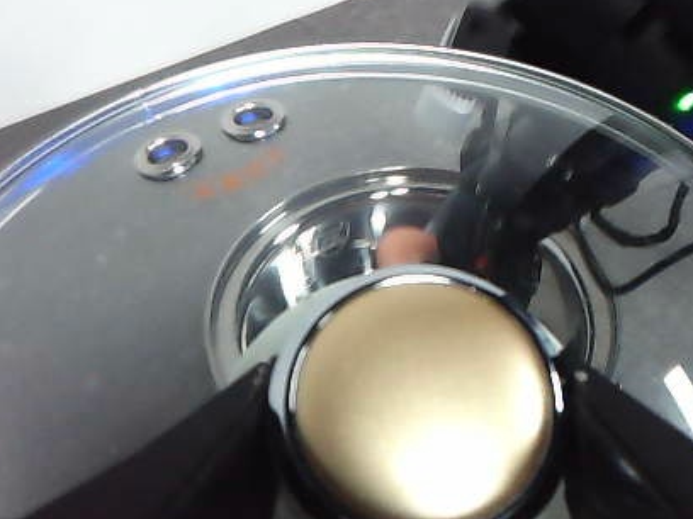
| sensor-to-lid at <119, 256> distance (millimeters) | 192 |
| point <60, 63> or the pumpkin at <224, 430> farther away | No pumpkin visible |
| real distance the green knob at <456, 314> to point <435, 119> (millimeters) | No green knob in view |
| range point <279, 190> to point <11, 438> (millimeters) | 83 |
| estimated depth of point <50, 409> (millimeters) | 184 |
